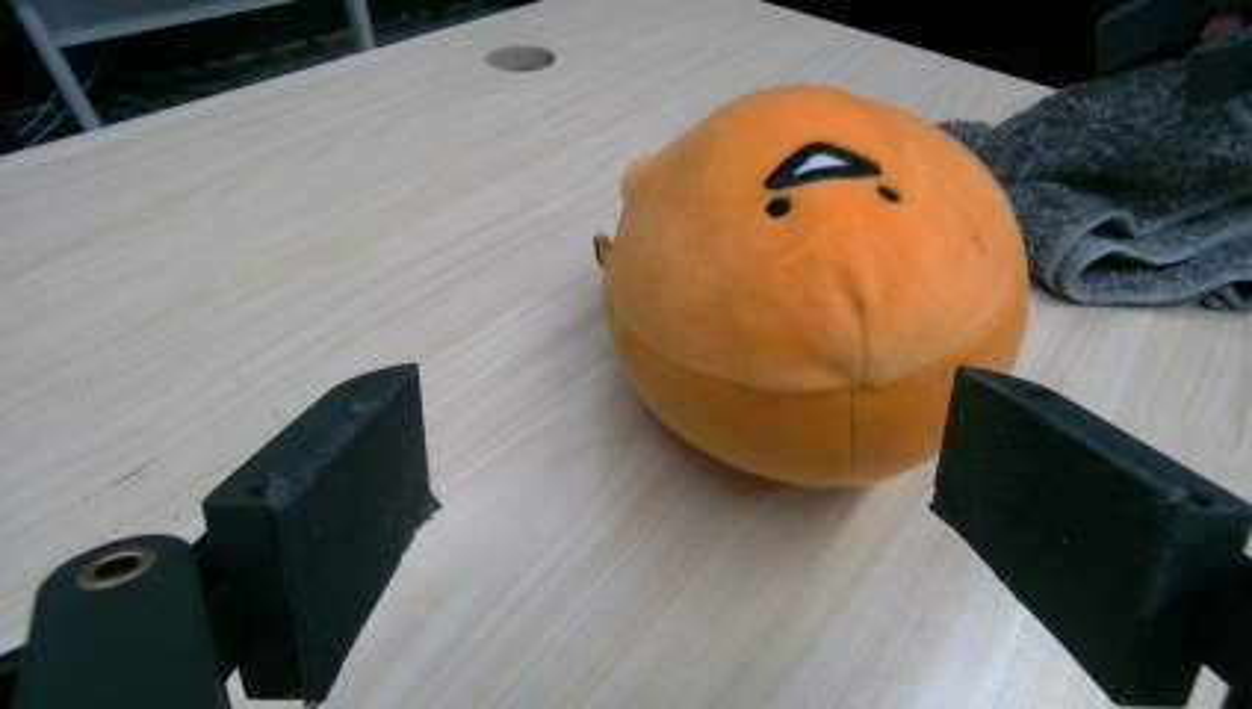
narrower than 9 inches, the plush at (x=819, y=279)?
Yes
What distance is the plush at (x=819, y=279) from the camera at? No need to be exact.
6 inches
